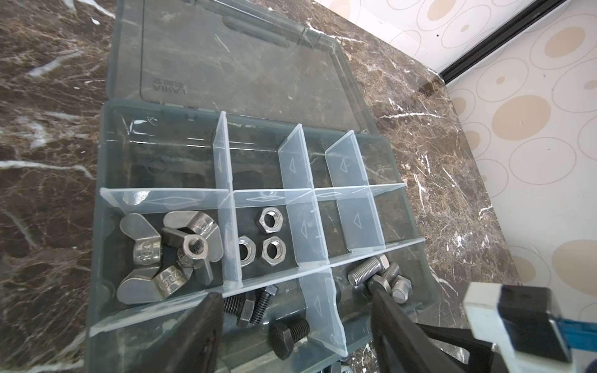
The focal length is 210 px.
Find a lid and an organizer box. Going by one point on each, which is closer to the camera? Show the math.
Lid: pixel (226, 64), depth ≈ 25.6 cm
Organizer box: pixel (96, 246), depth ≈ 11.7 cm
Comparison: 11.7 < 25.6
Closer: organizer box
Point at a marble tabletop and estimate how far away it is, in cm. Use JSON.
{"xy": [48, 162], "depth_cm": 15.3}
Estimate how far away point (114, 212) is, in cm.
13.9
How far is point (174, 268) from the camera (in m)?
0.155
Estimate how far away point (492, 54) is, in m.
0.580
